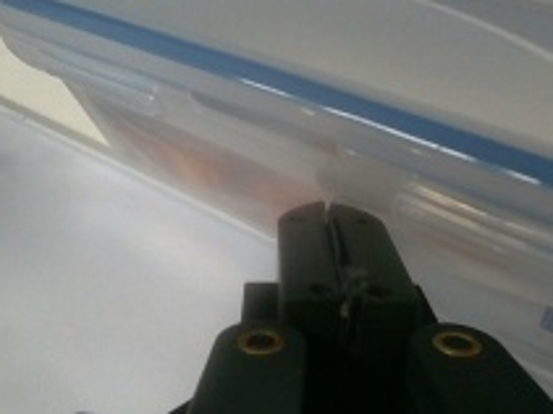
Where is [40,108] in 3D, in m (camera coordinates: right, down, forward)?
(-0.092, -0.038, 0.222)

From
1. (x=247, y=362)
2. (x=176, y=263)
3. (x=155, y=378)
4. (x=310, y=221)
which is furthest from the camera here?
(x=176, y=263)

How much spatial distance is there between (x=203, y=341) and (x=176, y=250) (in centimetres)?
3.4

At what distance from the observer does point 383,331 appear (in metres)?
0.08

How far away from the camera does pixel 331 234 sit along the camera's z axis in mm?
93

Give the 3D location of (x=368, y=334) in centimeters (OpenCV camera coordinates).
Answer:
(1.2, 1.7, 7.7)

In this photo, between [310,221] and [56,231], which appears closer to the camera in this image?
[310,221]

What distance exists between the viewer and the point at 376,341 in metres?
0.08

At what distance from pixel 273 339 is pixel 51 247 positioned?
0.14 meters

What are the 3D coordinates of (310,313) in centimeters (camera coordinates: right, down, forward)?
(0.5, 1.5, 7.8)

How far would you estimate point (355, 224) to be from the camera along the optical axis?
94 millimetres

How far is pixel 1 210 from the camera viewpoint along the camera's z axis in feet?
0.68

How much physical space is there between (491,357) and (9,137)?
0.22 m

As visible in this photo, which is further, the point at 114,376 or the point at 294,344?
the point at 114,376

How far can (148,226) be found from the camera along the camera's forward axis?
188mm

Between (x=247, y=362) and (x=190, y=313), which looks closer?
(x=247, y=362)

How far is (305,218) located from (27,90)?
17.7 centimetres

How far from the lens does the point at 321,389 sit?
3.08 inches

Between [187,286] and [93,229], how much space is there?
0.148ft

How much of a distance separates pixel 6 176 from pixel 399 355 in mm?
188

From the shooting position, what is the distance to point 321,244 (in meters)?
0.09

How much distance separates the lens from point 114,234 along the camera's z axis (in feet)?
0.62

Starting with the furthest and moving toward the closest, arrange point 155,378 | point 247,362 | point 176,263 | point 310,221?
point 176,263
point 155,378
point 310,221
point 247,362
